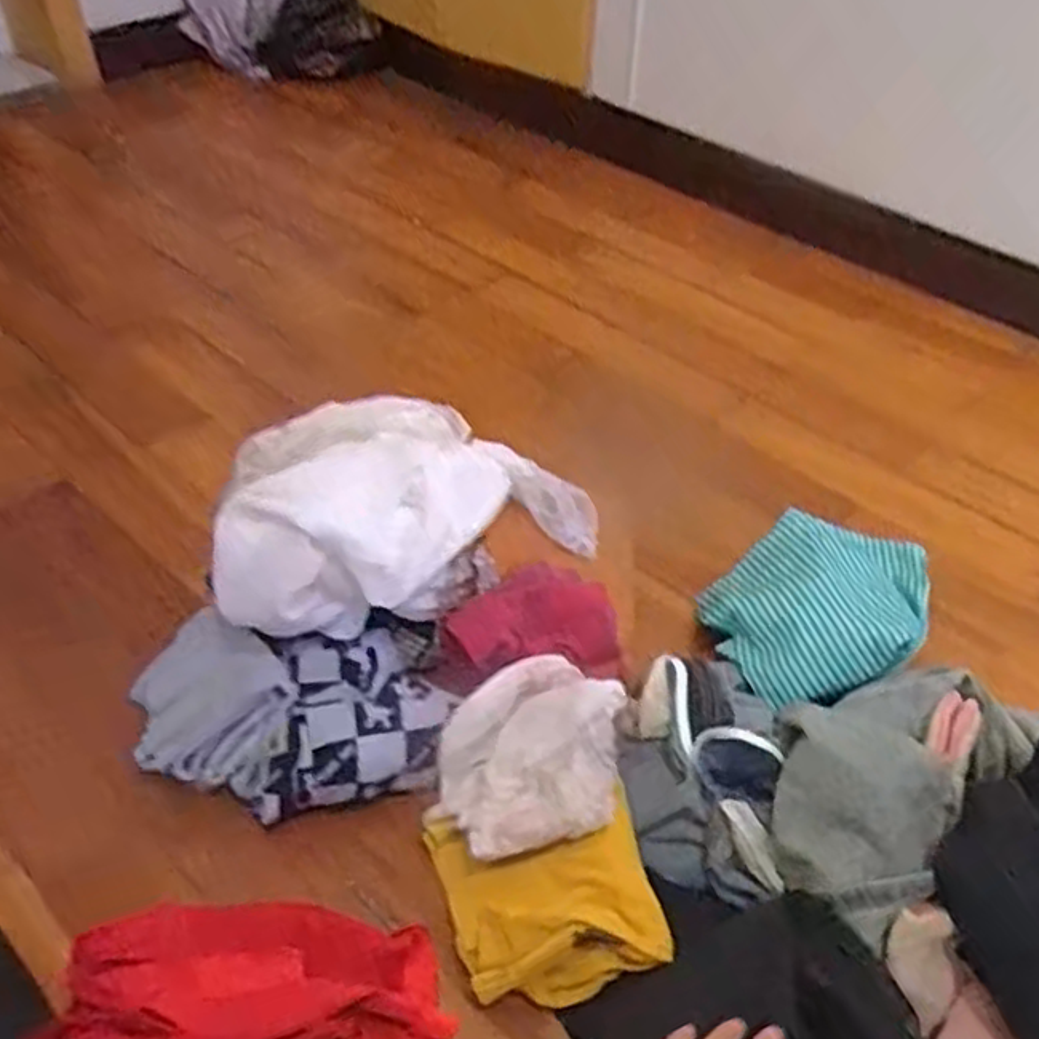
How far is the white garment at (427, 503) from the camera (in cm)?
86.3
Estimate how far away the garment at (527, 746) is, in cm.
80.1
